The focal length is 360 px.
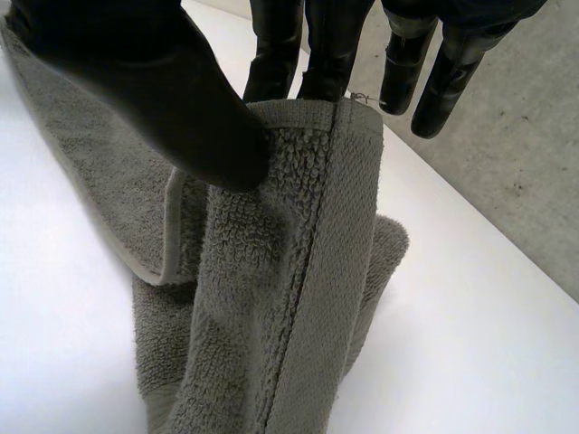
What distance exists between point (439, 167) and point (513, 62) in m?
0.217

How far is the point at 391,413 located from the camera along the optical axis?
11.52 inches

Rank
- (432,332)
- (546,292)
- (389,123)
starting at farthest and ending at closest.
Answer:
(389,123) > (546,292) > (432,332)

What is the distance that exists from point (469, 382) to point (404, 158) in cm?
44.5

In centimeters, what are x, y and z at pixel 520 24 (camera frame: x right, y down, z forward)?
(39.6, -32.1, 59.7)

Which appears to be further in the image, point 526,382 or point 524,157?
point 524,157

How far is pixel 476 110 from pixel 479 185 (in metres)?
0.140

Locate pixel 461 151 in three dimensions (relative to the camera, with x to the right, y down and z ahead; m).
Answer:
(0.338, -0.121, 0.683)

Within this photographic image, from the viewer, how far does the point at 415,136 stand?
2.477 ft

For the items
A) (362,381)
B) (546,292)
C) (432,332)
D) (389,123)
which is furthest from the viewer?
(389,123)

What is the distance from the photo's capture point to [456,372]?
34.7 centimetres

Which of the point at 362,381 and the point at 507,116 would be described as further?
the point at 507,116

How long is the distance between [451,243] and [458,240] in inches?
0.92

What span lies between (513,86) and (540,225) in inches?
9.60

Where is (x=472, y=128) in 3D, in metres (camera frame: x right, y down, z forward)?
(0.350, -0.161, 0.666)

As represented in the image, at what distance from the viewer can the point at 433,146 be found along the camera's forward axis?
725mm

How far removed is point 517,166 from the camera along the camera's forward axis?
61.4 centimetres

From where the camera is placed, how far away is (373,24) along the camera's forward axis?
814 millimetres

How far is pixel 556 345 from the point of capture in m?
0.448

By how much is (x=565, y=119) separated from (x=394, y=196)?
30.3 cm

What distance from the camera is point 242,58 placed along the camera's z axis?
68.3 centimetres

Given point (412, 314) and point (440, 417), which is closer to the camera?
point (440, 417)

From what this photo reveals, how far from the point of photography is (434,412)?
0.308 m
